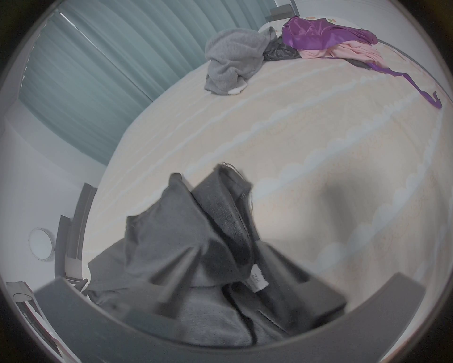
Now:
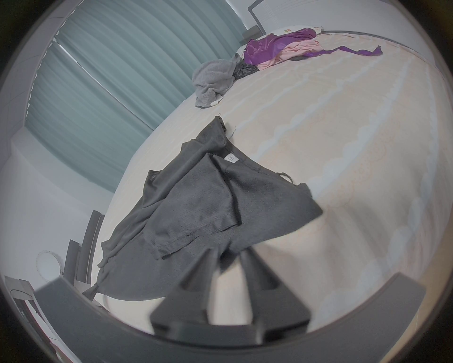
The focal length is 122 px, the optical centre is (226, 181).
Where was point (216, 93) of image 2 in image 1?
[238, 76]
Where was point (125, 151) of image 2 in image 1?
[120, 122]
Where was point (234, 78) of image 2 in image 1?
[264, 58]
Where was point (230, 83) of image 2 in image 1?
[258, 64]
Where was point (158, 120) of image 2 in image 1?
[157, 89]
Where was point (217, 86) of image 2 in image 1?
[241, 66]
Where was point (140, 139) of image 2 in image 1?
[137, 110]
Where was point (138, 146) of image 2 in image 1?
[134, 117]
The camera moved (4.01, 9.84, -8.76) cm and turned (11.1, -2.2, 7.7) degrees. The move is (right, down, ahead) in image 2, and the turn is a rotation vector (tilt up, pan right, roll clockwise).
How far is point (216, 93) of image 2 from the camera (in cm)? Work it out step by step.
In image 1: (238, 76)
Lens distortion: too large to triangulate
Estimated depth ≈ 32.9 cm
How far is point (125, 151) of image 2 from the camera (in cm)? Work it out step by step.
In image 1: (120, 122)
Lens distortion: too large to triangulate
Estimated depth ≈ 148.5 cm
